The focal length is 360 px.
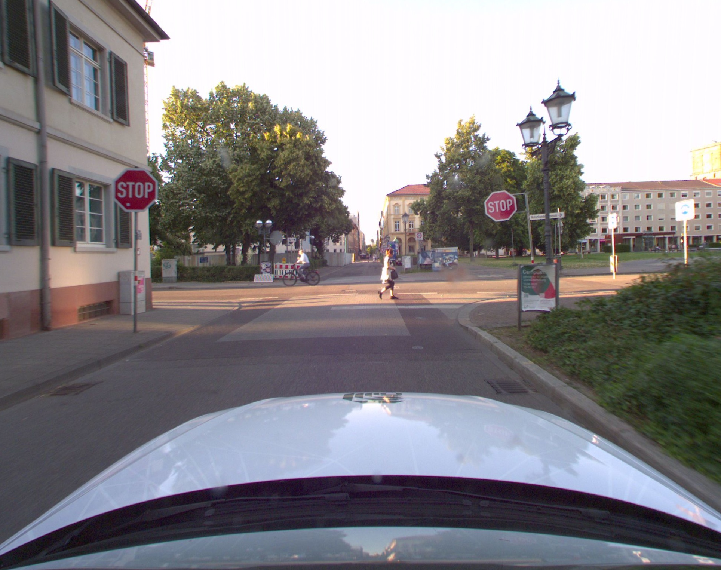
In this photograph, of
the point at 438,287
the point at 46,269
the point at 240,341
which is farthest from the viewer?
the point at 438,287

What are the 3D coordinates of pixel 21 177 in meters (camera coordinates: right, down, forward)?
(-6.45, -2.05, 6.92)

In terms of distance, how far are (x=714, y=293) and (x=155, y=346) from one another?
8.66m

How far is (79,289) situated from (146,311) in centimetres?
214

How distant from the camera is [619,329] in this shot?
4.68 m

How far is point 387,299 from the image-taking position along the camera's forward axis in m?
12.2

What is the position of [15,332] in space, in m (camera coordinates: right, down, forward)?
(-6.46, 0.86, 7.04)

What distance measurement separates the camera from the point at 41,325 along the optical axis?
7587mm

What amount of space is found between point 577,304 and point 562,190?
2262 cm

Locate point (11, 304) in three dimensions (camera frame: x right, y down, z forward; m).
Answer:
(-6.46, 0.33, 6.92)

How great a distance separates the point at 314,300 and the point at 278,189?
59.6 ft

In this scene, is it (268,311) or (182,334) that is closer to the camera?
(182,334)

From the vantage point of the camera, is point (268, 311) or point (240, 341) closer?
point (240, 341)

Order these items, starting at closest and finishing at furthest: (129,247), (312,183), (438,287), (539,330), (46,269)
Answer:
(539,330) → (46,269) → (129,247) → (438,287) → (312,183)

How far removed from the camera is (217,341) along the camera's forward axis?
23.3ft

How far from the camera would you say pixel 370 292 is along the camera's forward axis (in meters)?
14.2

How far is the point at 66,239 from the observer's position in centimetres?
802

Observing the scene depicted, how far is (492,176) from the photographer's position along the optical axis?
35.8 meters

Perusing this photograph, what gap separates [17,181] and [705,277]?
11.6 metres

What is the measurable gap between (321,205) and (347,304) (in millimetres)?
14939

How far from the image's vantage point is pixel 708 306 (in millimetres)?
4242

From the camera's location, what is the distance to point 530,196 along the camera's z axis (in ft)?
86.8

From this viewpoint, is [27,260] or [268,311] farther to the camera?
[268,311]
